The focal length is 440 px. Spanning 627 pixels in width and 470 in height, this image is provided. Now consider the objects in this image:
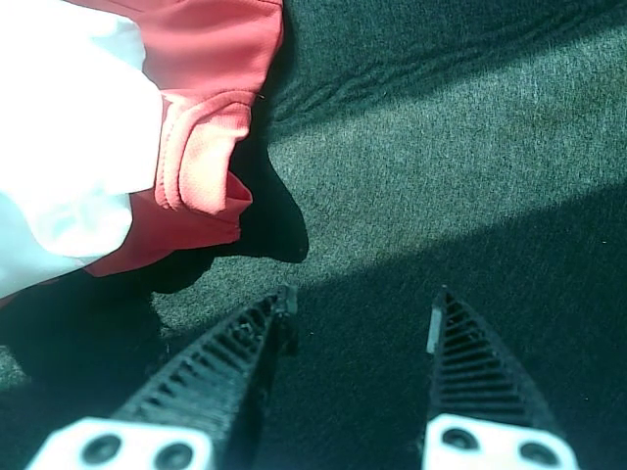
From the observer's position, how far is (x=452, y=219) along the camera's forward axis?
0.840 ft

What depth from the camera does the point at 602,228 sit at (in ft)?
0.85

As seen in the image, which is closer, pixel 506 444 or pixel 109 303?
pixel 506 444

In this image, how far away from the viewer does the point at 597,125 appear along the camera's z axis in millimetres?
265

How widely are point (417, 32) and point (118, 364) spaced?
25.3 centimetres

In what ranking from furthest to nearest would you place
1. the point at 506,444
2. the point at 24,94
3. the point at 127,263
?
1. the point at 127,263
2. the point at 24,94
3. the point at 506,444

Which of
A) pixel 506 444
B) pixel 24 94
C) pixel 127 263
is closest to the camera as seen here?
pixel 506 444

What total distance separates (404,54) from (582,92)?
10.9 centimetres

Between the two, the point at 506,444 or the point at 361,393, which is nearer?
the point at 506,444

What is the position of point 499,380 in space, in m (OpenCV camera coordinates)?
(0.039, 0.031, 0.093)

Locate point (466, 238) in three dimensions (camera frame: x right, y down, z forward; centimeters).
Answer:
(9.0, 0.5, 25.5)

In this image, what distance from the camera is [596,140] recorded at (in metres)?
0.26

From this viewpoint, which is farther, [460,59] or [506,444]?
[460,59]

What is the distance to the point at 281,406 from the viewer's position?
0.793ft

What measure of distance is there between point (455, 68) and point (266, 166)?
0.413 feet

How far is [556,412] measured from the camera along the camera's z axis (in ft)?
0.82

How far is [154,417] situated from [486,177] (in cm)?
22.9

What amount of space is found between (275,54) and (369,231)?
0.371 ft

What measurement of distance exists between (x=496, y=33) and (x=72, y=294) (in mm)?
285

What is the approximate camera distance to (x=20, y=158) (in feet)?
0.58

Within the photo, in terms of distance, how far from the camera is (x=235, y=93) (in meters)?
0.23

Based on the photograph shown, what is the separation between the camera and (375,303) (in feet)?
0.82

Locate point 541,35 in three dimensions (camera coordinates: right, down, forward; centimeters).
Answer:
(13.9, -11.6, 26.8)
